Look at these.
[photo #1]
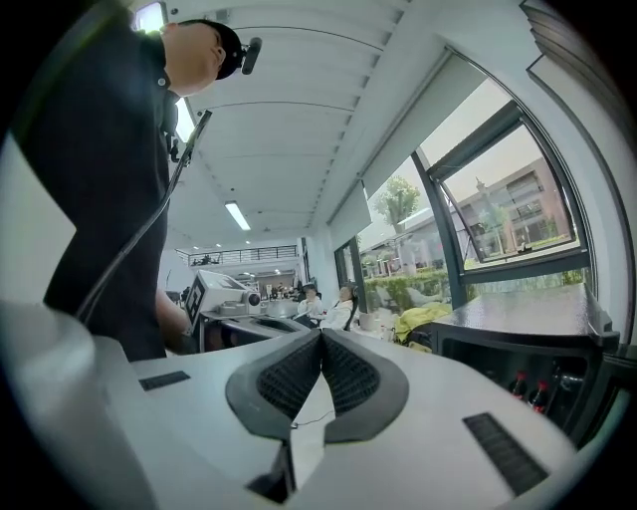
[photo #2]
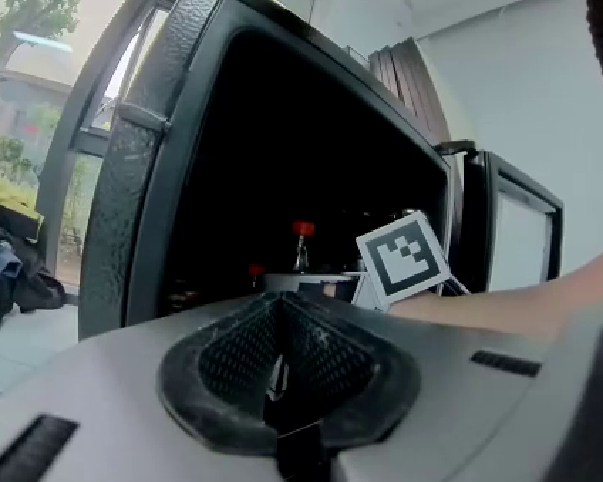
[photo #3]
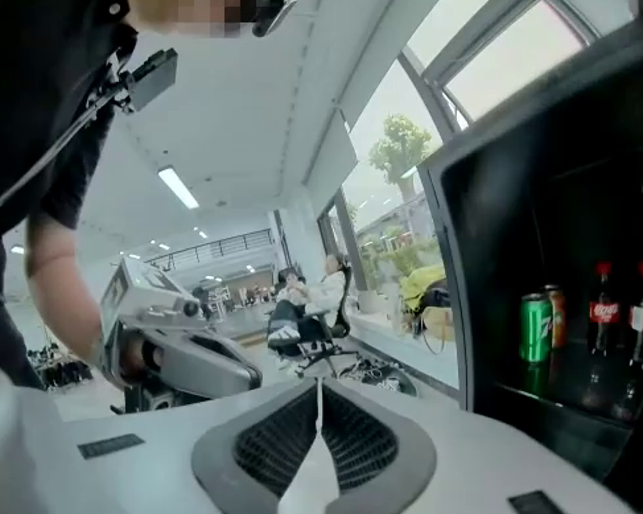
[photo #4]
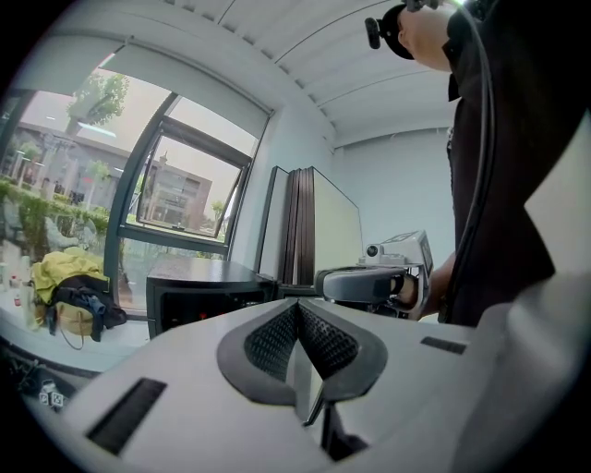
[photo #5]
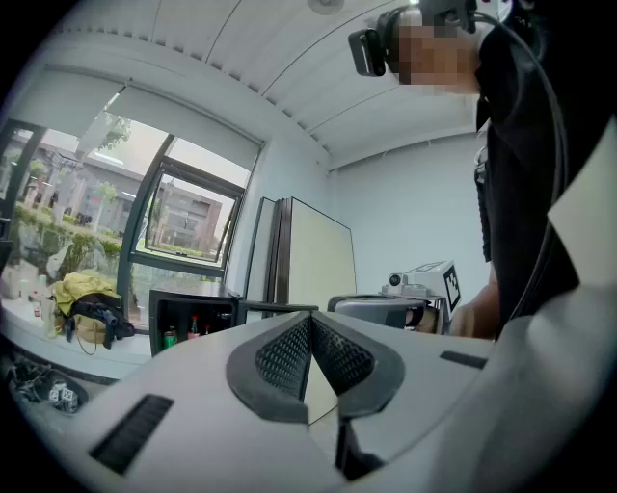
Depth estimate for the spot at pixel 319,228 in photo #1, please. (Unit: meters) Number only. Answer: 3.52
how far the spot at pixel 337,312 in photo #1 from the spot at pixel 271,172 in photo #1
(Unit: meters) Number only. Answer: 2.16
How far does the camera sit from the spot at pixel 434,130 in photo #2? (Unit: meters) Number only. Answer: 0.58
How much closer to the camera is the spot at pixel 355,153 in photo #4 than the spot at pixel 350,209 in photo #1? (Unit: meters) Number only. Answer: 0.67
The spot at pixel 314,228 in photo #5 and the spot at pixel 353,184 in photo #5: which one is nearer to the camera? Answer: spot at pixel 314,228 in photo #5
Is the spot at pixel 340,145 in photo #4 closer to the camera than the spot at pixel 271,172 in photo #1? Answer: Yes
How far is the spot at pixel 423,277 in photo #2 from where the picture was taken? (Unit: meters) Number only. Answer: 0.18
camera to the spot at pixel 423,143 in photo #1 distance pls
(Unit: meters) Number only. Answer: 0.96
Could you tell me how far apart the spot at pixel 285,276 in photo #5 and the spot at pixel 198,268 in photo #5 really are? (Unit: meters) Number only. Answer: 0.92
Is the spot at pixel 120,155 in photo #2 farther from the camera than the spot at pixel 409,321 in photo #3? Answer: No
